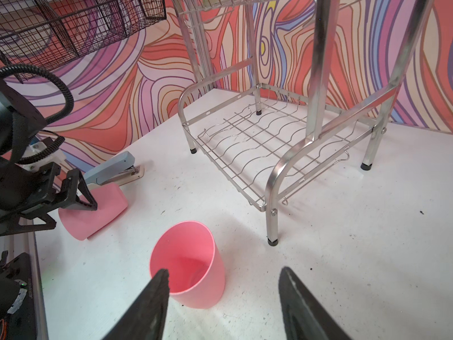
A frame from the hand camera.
Q: What's the approach-axis offset to the pink cup @ (185, 252) from the fingertips?
A: It's 13.3 cm.
Q: Q: lateral offset of the pink cup @ (185, 252) from the end effector's fingertips.
A: It's 4.8 cm left.
